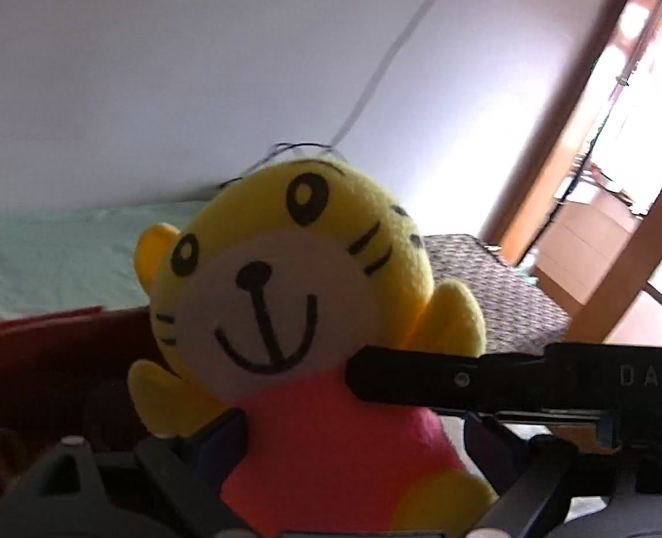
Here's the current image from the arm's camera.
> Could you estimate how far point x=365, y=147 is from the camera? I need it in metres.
0.928 m
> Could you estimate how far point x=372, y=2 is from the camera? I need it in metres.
0.684 m
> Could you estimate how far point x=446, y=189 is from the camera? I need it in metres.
1.232 m
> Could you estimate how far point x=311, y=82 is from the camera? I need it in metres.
0.737 m
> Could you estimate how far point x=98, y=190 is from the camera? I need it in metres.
0.605 m
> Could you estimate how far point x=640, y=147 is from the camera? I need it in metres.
1.916 m
